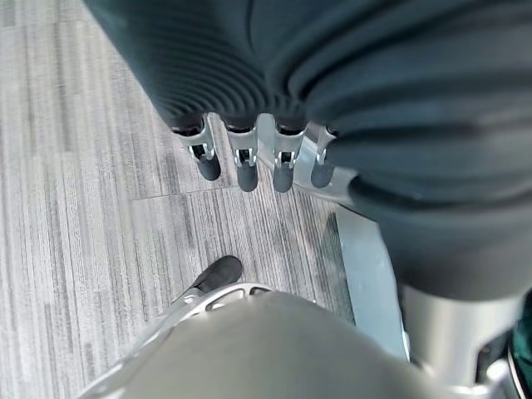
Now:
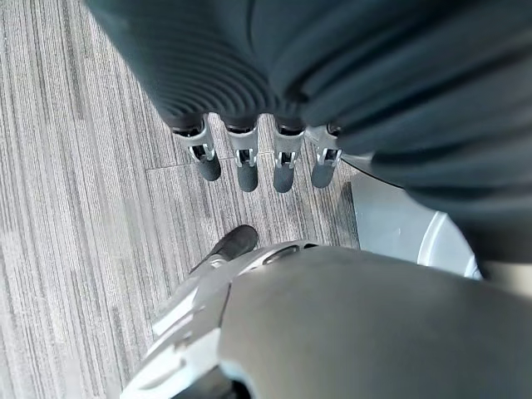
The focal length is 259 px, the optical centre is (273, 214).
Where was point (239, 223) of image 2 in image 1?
[224, 253]
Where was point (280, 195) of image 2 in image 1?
[266, 224]
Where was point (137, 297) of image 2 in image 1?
[113, 332]
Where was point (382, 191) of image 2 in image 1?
[365, 223]
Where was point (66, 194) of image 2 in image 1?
[47, 225]
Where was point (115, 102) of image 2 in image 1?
[103, 134]
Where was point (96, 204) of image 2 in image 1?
[76, 234]
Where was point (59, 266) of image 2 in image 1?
[33, 298]
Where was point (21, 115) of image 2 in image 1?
[9, 145]
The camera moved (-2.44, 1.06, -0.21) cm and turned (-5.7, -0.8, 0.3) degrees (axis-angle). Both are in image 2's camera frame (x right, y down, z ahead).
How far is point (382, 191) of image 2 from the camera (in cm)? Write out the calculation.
Match in image 1: (365, 223)
Lens distortion: small
Without the rotation = (365, 223) rotated by (5.7, 0.8, -0.3) degrees = (369, 197)
Shift in x = 369 - 382 = -13 px
Pixels from centre = 369 - 273 = 96 px
Depth = (focal length · move right - pixels from centre · move ahead) / shift = (259 · (-2.44) - 96 · (-0.21)) / (-13) = (-631.96 - (-20.16)) / (-13) = -611.8 / (-13) = 47.1 cm
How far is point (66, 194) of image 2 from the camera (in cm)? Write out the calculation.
Match in image 1: (47, 225)
Lens distortion: small
Without the rotation = (47, 225) rotated by (5.7, 0.8, -0.3) degrees = (53, 200)
Shift in x = 53 - 66 = -13 px
Pixels from centre = 53 - 273 = -220 px
Depth = (focal length · move right - pixels from centre · move ahead) / shift = (259 · (-2.44) - (-220) · (-0.21)) / (-13) = (-631.96 - 46.2) / (-13) = -678.16 / (-13) = 52.2 cm
